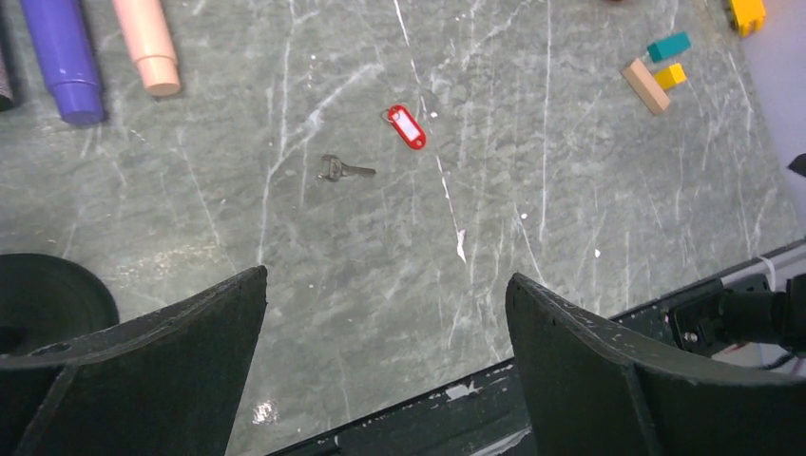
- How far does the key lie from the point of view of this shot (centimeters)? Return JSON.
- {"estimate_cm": 37}
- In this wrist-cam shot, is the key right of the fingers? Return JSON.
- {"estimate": false}
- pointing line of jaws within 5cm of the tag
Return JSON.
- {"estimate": false}
